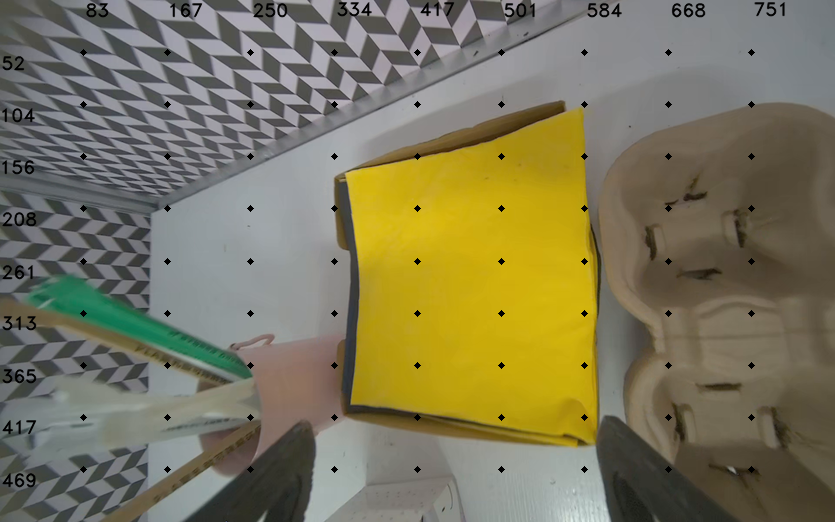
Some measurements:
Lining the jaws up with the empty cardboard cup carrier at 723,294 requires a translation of 14.4 cm right and 1.2 cm up.
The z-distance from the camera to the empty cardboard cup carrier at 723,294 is 14.8 cm.
